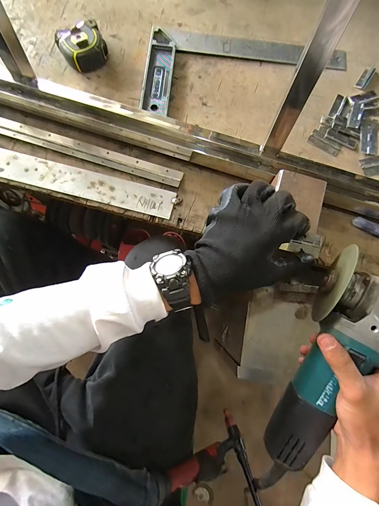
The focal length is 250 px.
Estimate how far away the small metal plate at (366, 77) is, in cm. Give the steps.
Edges: (372, 67), (358, 89)
Real size ~ 4.6 cm
Size in pixels = sqrt((372 - 358)**2 + (89 - 67)**2) = 26 px
Depth = focal length * real size / size in pixels = 250 * 4.6 / 26 = 44.2 cm
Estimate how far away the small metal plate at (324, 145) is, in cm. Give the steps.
Edges: (308, 136), (338, 153)
Real size ~ 5.6 cm
Size in pixels = sqrt((338 - 308)**2 + (153 - 136)**2) = 34 px
Depth = focal length * real size / size in pixels = 250 * 5.6 / 34 = 41.2 cm
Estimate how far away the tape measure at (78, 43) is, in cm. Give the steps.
Edges: (75, 24), (97, 70)
Real size ~ 8.6 cm
Size in pixels = sqrt((97 - 75)**2 + (70 - 24)**2) = 51 px
Depth = focal length * real size / size in pixels = 250 * 8.6 / 51 = 42.2 cm
